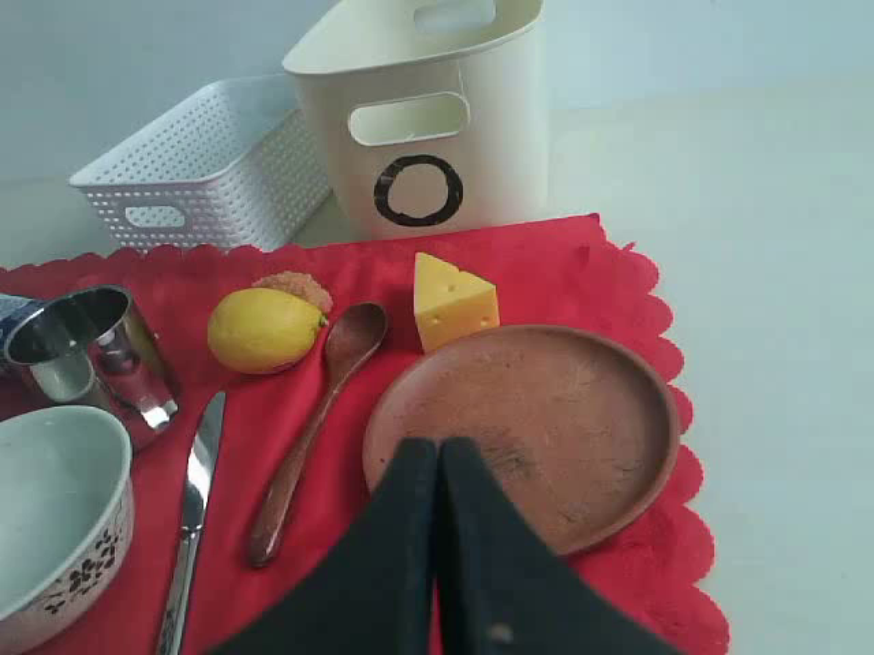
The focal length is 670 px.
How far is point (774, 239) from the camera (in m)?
0.433
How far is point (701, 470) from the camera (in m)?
0.307
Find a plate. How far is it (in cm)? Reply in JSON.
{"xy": [546, 425], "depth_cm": 33.1}
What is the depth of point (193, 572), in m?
0.312
